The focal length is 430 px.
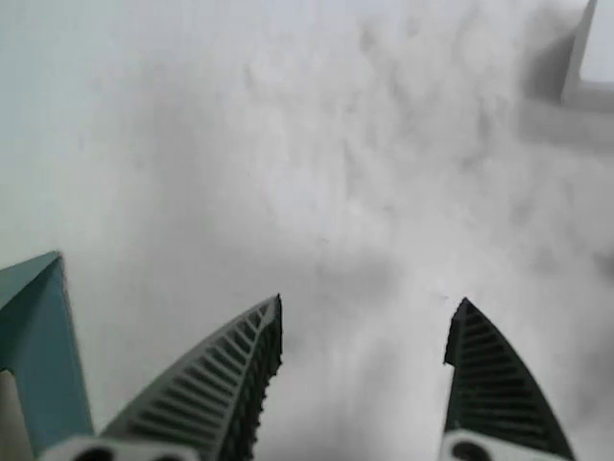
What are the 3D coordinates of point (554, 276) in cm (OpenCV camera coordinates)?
(8.1, 1.5, 14.2)

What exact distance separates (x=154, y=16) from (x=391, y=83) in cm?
11.7

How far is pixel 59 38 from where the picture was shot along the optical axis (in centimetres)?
21.9

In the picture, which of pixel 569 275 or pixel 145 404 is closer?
pixel 145 404

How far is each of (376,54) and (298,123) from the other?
39 mm

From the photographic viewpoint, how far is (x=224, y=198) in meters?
0.18

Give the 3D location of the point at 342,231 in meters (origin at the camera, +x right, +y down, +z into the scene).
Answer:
(0.013, 0.000, 0.166)

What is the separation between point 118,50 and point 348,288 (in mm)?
156

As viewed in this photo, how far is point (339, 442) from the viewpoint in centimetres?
16.1

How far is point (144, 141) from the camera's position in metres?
0.20

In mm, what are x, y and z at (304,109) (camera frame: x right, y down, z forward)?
(-1, -48, 174)

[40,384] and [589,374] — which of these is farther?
[40,384]

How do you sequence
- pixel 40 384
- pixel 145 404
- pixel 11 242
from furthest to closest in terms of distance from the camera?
pixel 11 242 → pixel 40 384 → pixel 145 404

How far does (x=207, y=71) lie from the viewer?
0.622 feet

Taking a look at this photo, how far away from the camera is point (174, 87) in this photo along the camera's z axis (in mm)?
195

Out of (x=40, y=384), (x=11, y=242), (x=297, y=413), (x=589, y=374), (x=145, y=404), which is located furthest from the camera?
(x=11, y=242)

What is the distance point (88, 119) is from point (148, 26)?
5.2 cm

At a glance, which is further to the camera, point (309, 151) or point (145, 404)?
point (309, 151)

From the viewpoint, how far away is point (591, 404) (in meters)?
0.14

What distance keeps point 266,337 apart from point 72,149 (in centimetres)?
15.9

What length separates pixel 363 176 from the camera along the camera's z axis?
164 mm

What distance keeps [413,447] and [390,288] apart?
0.06m

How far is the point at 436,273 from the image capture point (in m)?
0.15
